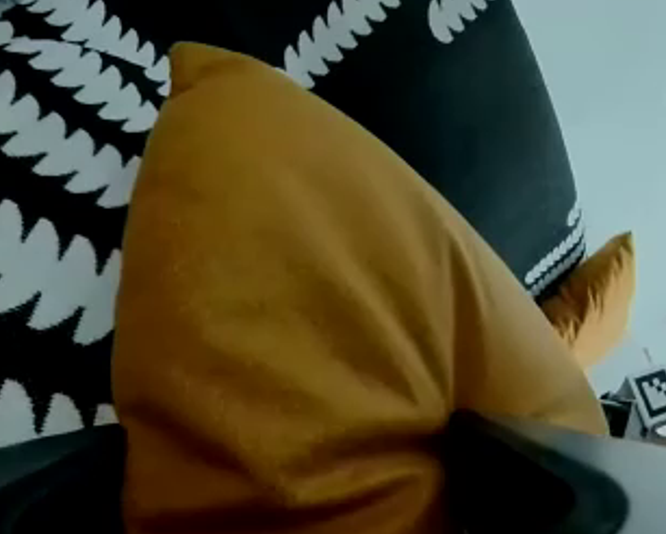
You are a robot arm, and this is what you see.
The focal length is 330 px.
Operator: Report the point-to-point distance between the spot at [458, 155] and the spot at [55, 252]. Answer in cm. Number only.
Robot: 41.2
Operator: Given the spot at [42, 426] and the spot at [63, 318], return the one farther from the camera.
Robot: spot at [63, 318]
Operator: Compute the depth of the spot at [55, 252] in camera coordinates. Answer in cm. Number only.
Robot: 10.8
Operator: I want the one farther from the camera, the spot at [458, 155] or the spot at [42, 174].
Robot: spot at [458, 155]
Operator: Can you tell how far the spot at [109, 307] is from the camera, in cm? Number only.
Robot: 11.6
